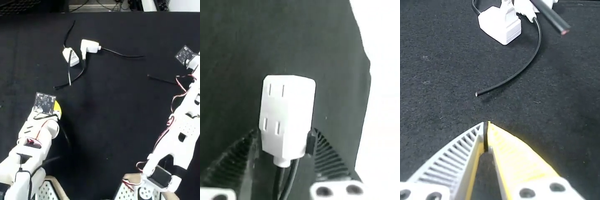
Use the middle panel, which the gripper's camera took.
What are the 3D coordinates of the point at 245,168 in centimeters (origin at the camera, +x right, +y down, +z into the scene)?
(-2.6, 3.2, 8.8)

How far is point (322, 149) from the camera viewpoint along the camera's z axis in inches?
3.99

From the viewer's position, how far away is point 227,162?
0.088 m

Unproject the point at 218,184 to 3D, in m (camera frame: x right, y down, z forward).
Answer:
(-0.034, 0.035, 0.078)

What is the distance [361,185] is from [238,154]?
58 millimetres

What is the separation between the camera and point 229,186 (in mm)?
79

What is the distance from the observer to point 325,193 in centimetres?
7.7

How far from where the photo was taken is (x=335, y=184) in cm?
7.9

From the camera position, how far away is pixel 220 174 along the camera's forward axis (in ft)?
0.268

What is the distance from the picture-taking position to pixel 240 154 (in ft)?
0.308

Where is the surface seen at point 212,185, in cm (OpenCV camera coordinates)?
(-3.6, 3.5, 7.7)

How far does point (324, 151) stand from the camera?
10.0 centimetres

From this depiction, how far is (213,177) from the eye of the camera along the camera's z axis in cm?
8.0
